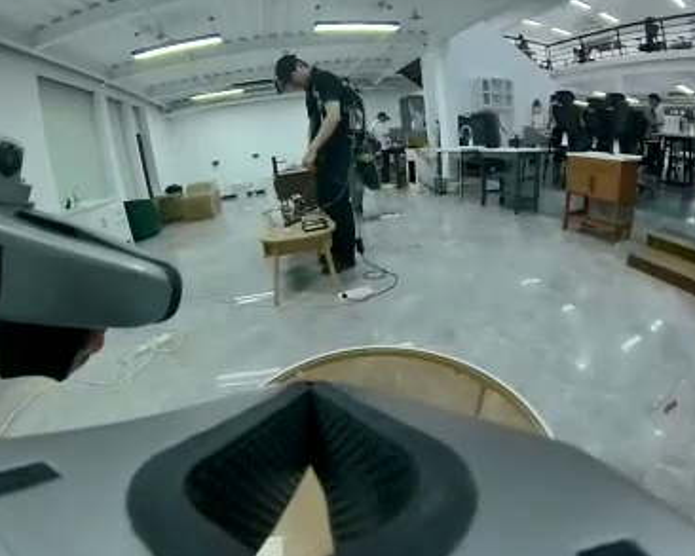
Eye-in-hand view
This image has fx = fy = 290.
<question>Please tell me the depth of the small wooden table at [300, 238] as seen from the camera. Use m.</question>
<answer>The camera sees the small wooden table at [300, 238] at a depth of 1.59 meters.</answer>
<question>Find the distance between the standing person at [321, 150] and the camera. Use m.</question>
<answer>The standing person at [321, 150] lies at roughly 1.84 meters from the camera.</answer>
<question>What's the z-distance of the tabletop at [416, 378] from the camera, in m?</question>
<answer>The camera's distance to the tabletop at [416, 378] comes out to 0.65 meters.</answer>
